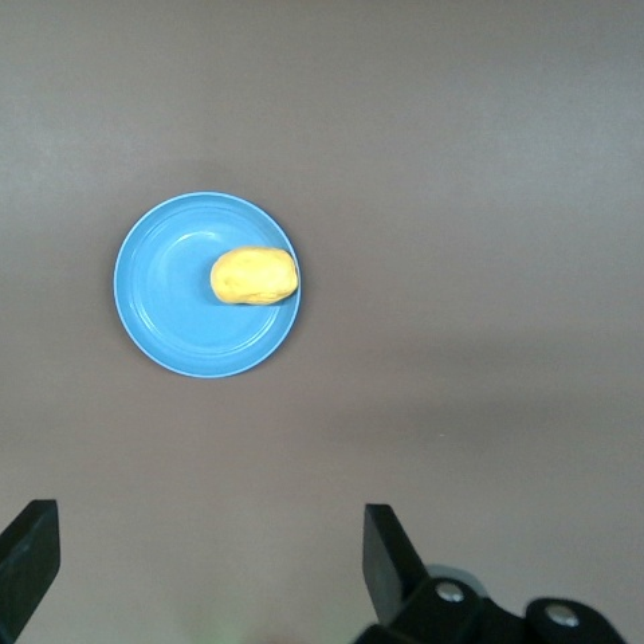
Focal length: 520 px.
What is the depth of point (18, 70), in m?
0.538
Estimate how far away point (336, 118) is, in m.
0.543
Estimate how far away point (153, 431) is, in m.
0.610
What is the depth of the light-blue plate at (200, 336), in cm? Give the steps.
Real size ≈ 20.0 cm
Edge pixels: (207, 192), (207, 377)
Apparent size = 377 − 192 = 185 px
Depth = focal length × real size / apparent size = 520 × 20.0 / 185 = 56.2 cm
